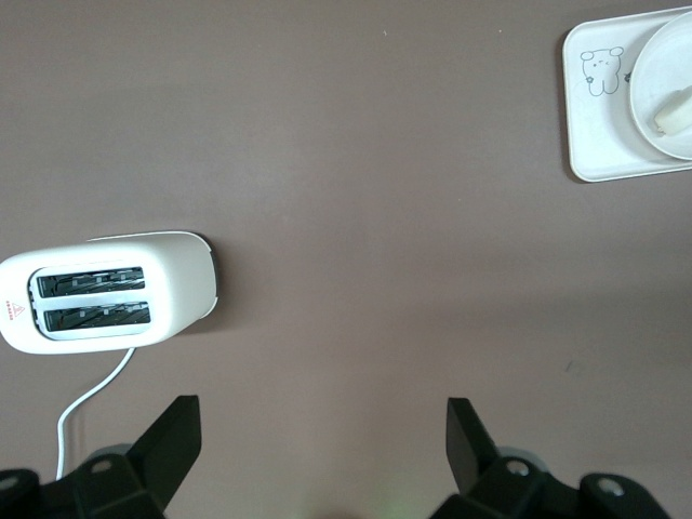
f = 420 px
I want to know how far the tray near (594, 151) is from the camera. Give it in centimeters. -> approx. 60.5 cm
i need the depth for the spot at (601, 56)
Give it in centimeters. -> approx. 59.0 cm
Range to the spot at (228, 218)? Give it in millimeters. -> approx. 631 mm
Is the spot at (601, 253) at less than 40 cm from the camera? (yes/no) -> no
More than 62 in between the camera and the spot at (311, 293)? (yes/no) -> no
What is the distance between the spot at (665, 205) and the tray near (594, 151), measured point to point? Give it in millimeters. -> approx. 138 mm
